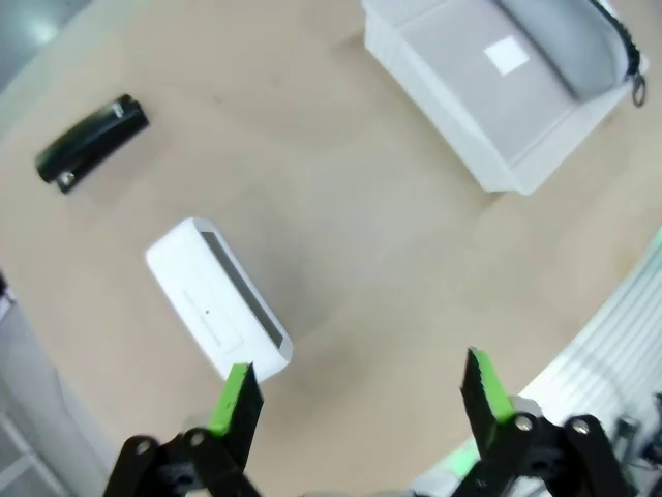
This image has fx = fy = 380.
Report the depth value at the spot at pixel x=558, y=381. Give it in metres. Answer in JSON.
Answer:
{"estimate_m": 0.505}
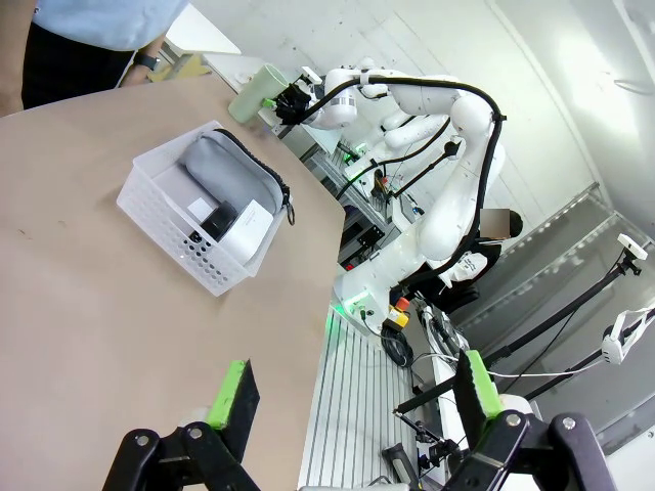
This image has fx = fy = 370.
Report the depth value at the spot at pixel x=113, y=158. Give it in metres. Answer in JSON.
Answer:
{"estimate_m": 0.477}
